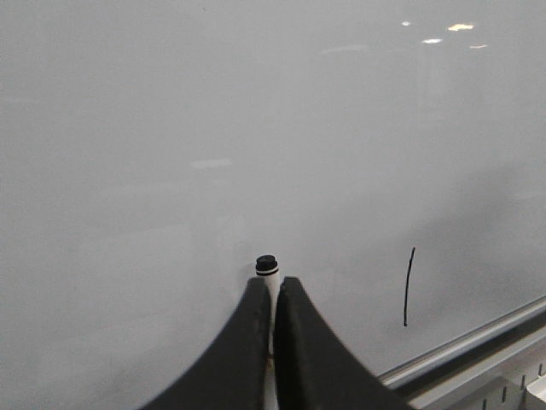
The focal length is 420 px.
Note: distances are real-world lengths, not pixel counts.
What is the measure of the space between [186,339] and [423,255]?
0.706 ft

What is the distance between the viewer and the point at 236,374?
0.070m

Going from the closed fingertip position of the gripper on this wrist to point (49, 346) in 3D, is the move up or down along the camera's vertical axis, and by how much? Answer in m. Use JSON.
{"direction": "down", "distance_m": 0.053}

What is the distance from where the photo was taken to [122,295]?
24.6cm

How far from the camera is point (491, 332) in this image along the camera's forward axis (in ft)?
1.449

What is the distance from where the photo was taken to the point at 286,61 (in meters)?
0.278

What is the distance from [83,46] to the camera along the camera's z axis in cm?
21.9

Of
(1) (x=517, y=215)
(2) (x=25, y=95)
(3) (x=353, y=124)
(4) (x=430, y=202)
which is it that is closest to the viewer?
(2) (x=25, y=95)

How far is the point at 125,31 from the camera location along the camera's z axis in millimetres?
228

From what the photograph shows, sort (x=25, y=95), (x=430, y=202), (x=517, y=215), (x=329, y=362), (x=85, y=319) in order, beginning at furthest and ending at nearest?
(x=517, y=215)
(x=430, y=202)
(x=85, y=319)
(x=25, y=95)
(x=329, y=362)

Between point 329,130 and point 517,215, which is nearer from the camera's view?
point 329,130

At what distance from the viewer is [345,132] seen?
12.19 inches

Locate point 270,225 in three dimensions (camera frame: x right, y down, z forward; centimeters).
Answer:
(-0.2, 2.6, 28.9)

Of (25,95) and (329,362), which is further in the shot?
(25,95)

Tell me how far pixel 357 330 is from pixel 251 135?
0.609 feet

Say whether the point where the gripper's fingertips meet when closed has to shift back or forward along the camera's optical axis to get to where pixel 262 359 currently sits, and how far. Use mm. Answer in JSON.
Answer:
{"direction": "back", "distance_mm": 40}

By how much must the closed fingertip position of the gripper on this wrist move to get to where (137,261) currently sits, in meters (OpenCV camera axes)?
(-0.079, 0.010, 0.131)

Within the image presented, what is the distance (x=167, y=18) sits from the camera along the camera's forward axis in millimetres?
238

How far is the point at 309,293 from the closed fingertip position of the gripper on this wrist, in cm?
20.6

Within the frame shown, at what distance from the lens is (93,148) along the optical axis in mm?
228

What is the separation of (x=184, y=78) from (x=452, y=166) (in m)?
0.248

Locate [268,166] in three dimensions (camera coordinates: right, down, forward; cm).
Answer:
(-0.3, -1.5, 28.2)

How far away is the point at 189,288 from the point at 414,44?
24.7cm

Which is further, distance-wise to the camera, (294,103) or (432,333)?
(432,333)

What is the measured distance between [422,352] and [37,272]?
0.330 m

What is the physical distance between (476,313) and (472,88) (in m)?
0.223

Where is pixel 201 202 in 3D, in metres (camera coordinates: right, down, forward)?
(-0.045, 0.009, 0.262)
